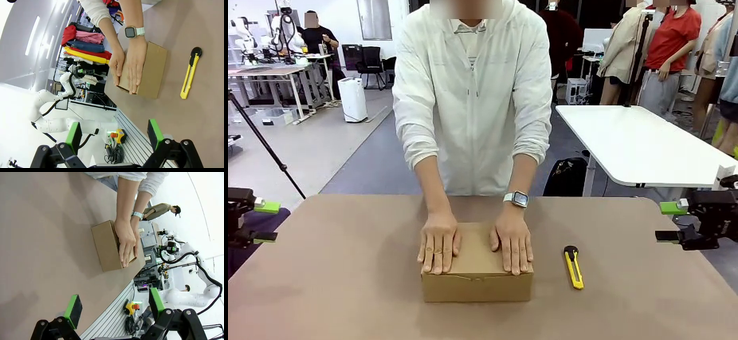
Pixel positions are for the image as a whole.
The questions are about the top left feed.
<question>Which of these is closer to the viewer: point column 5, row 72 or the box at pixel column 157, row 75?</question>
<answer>box at pixel column 157, row 75</answer>
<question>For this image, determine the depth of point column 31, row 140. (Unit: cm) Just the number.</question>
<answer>120.3</answer>
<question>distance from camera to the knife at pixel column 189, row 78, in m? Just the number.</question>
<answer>0.298</answer>
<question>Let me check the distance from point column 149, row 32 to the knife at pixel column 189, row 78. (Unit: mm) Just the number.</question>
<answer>357</answer>
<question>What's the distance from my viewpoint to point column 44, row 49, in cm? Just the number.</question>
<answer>429.0</answer>
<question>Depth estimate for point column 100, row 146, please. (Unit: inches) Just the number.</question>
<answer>48.4</answer>
